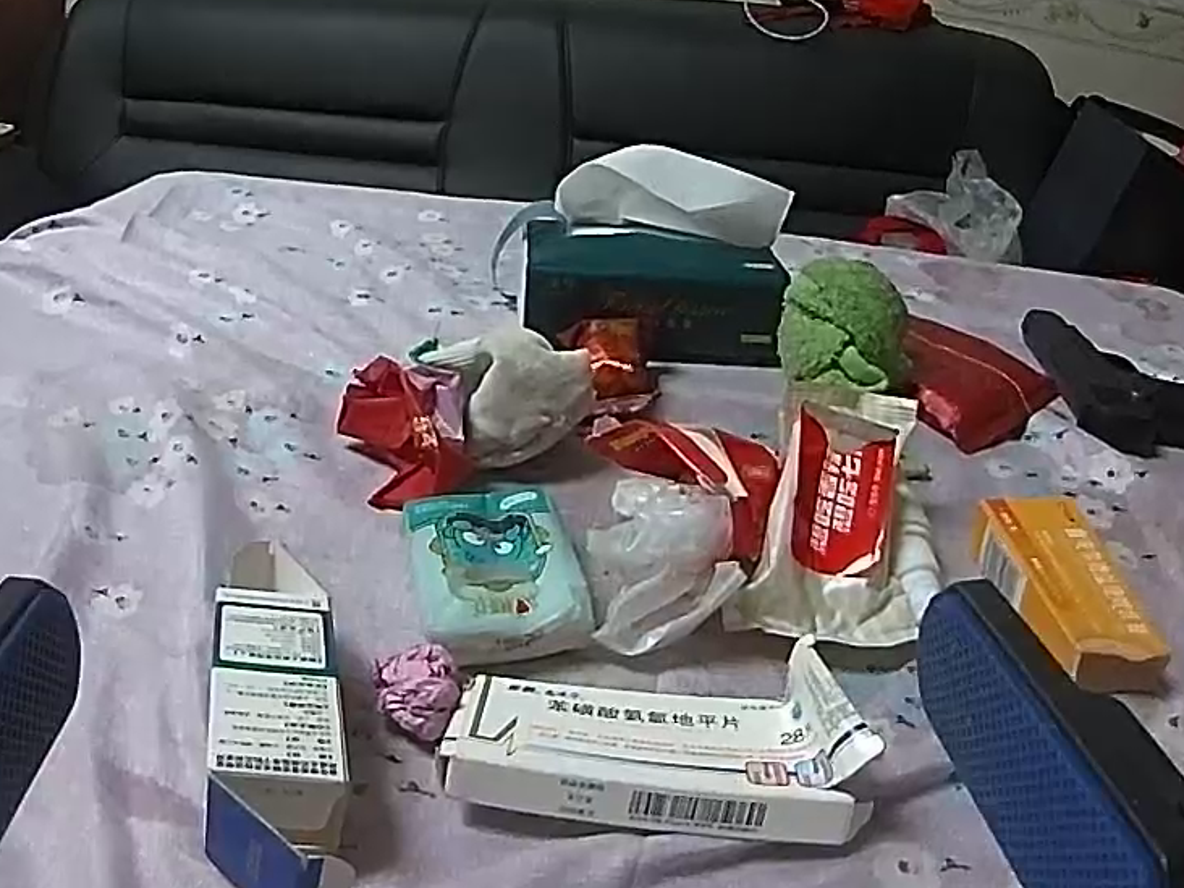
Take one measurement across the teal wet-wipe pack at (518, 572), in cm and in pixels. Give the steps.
Real size ~ 5.6 cm
Edges: (414, 590), (580, 562)
Size in pixels = sqrt((580 - 414)**2 + (590 - 562)**2) = 168 px
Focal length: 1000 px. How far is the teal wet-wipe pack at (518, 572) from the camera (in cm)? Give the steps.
Distance from the camera = focal length * real size / size in pixels = 1000 * 5.6 / 168 = 33.3 cm
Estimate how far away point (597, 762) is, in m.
0.24
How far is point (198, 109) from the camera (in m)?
1.69
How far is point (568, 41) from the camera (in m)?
1.57
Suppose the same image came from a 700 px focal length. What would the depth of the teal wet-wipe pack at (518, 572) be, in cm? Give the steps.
Distance from the camera = focal length * real size / size in pixels = 700 * 5.6 / 168 = 23.3 cm
